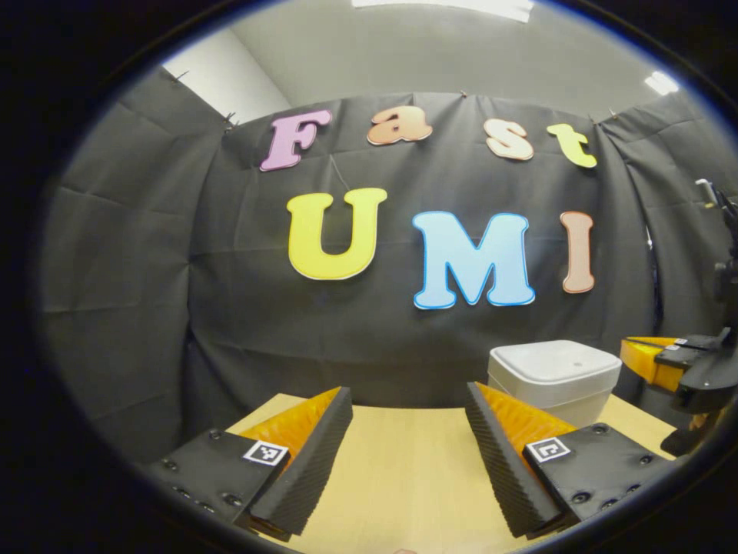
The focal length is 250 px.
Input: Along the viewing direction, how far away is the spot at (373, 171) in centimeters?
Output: 78.1 cm
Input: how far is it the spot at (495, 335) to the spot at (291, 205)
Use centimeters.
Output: 82.5 cm
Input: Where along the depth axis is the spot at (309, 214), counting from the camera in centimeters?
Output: 78.9 cm
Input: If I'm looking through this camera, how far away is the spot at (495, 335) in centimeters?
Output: 64.8 cm
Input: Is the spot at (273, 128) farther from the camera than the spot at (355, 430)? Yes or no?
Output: Yes
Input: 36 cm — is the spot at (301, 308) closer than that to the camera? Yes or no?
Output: No
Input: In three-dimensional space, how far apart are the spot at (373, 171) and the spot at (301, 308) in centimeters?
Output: 57.4 cm
